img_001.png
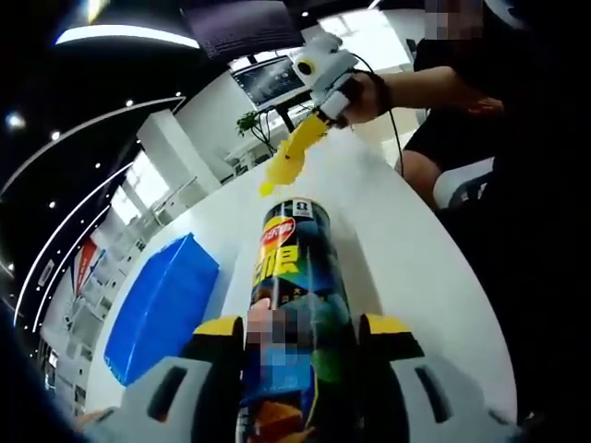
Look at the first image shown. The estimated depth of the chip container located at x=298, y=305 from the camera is 8.9 centimeters.
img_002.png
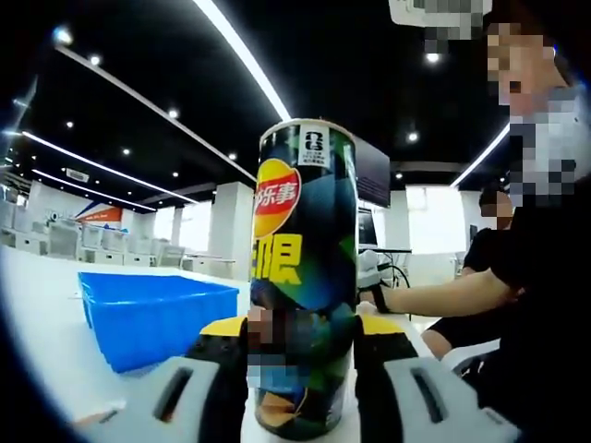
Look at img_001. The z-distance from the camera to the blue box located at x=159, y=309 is 15.2 centimeters.
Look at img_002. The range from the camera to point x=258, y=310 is 9.0 centimeters.
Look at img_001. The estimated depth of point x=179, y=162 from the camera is 343.1 centimeters.
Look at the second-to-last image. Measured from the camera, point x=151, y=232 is 205.0 centimeters away.
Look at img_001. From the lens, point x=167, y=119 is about 315.9 centimeters away.
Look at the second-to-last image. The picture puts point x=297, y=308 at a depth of 8.8 centimeters.
